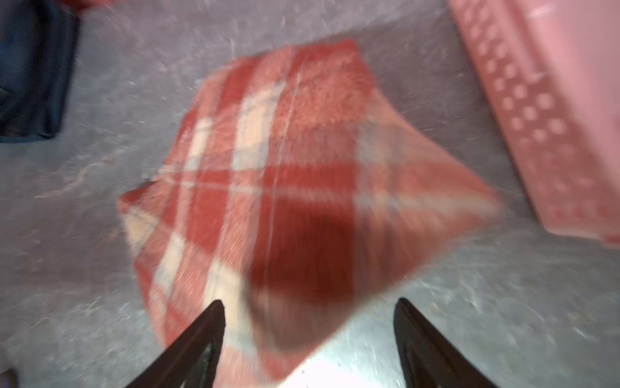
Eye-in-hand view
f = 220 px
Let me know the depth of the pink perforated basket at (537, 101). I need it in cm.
12.7 centimeters
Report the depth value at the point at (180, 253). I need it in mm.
176 millimeters
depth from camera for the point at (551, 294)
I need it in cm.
15.0 centimeters
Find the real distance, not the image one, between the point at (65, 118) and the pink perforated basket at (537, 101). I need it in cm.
56.8 centimeters
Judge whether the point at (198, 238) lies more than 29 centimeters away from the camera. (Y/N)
N
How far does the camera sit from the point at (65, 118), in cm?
34.7 centimeters
